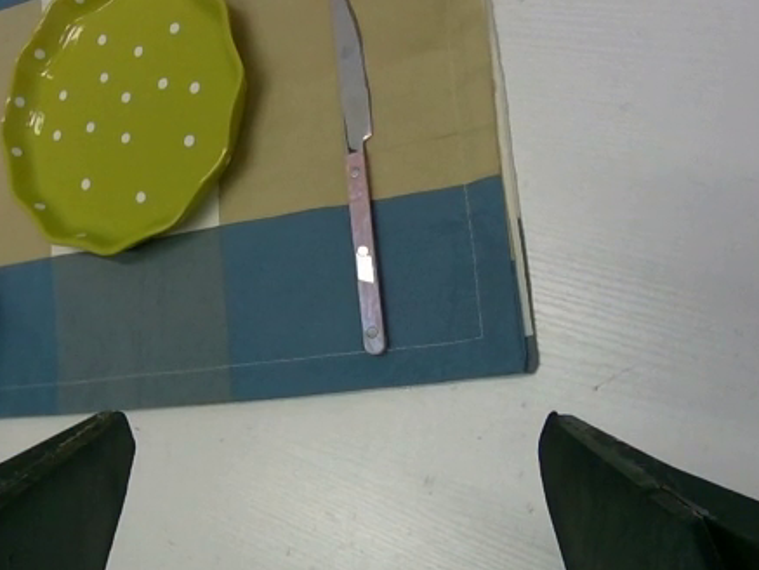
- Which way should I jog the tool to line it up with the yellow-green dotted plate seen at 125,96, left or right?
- Left
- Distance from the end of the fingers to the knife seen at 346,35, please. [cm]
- 31.7 cm
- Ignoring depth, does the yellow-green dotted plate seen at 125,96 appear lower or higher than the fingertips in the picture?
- Higher
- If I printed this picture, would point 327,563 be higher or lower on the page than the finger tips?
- Lower
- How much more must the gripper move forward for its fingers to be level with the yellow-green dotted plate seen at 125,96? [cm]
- 33.1 cm
